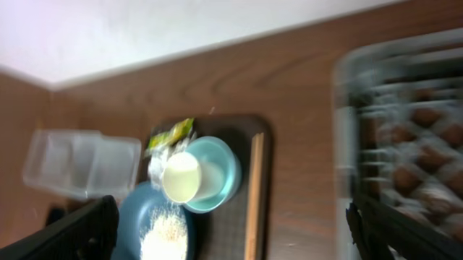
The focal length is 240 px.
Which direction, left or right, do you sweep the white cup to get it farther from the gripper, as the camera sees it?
left
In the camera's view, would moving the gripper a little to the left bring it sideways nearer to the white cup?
yes
